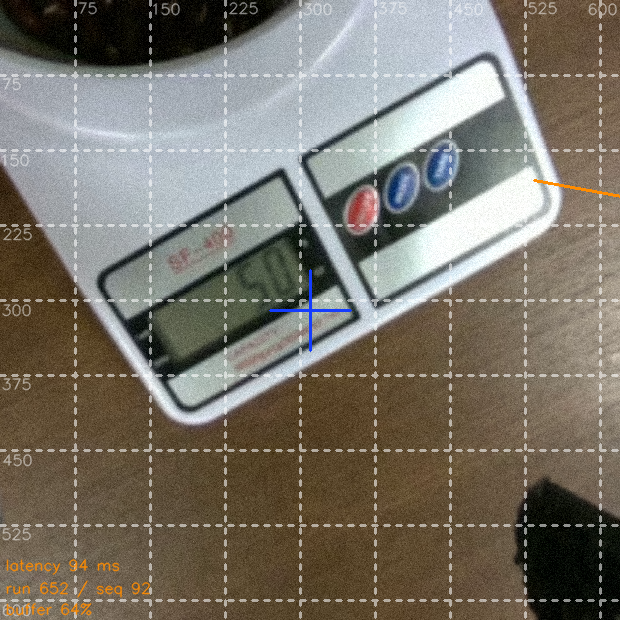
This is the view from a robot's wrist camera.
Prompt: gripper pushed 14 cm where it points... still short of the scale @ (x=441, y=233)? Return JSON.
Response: {"result": false}

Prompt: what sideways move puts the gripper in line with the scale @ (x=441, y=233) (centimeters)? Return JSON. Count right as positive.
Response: {"right_cm": 5.7}

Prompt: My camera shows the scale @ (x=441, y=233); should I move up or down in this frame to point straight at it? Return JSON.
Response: {"result": "up"}

